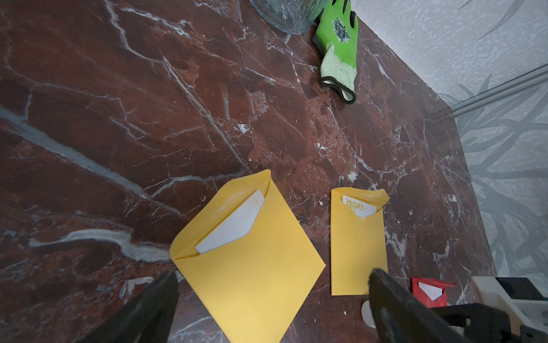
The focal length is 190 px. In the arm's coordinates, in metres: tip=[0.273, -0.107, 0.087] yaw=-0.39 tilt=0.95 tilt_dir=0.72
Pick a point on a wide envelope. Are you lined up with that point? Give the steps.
Wide envelope: at (255, 296)
Where the gripper would land, going straight down: (223, 266)
Error right in the picture ≈ 0.029 m
Error up in the picture ≈ -0.024 m
Picture right, in the arm's axes = (cos(yaw), sin(yaw)) = (cos(-0.39), sin(-0.39)) = (0.925, -0.380)
Picture up, in the arm's axes = (-sin(yaw), cos(yaw)) = (0.380, 0.925)
Move = error right × picture right + error up × picture up = 0.029 × (0.925, -0.380) + (-0.024) × (0.380, 0.925) = (0.018, -0.033) m
Goal = tip + move = (0.273, -0.107) + (0.018, -0.033) = (0.291, -0.140) m
Length of the move = √(0.018² + (-0.033)²) = 0.038 m
Lined up (within 0.02 m)? 0.038 ≥ 0.02, so no
